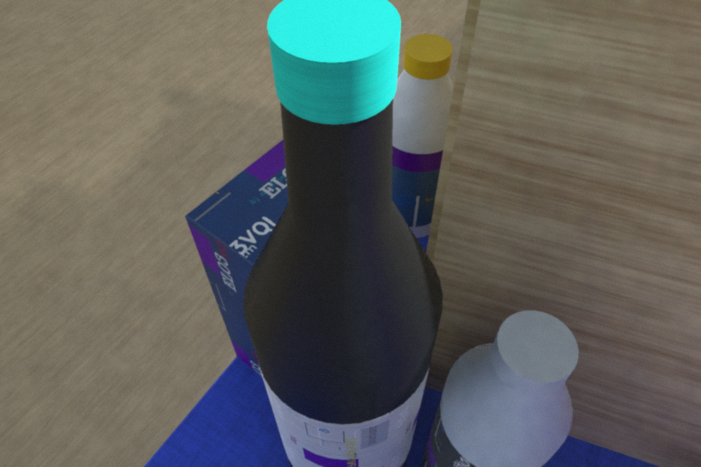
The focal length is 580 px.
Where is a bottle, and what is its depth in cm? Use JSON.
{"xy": [507, 398], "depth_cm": 22.8}
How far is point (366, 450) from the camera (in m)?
0.256
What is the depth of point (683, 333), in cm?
25.5
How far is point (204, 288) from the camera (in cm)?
141.8
